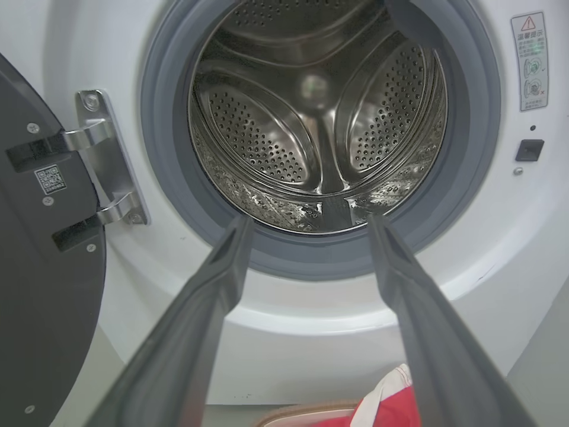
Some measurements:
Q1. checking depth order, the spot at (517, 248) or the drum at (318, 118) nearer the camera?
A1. the spot at (517, 248)

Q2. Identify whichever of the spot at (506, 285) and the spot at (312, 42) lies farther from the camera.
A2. The farther one is the spot at (312, 42).

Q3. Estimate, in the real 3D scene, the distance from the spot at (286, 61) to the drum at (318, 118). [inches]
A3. It's about 5.2 inches.

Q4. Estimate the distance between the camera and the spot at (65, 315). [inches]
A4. Estimated at 11.3 inches.

